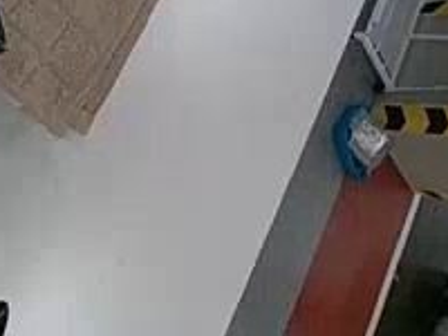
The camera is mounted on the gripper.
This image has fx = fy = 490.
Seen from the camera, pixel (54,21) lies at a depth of 26.5 centimetres.
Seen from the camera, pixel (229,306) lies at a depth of 43.7 centimetres.
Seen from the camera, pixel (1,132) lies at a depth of 26.8 centimetres.
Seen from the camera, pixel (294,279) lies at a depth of 207.1 centimetres.
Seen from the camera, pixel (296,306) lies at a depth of 212.2 centimetres.
